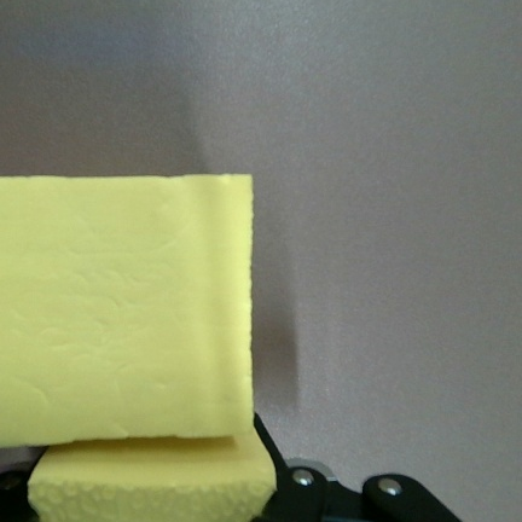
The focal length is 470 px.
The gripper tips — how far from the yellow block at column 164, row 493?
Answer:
Approx. 65 millimetres.
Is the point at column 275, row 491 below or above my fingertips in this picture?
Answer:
Below.
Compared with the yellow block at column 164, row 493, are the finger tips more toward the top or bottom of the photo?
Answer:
Top.
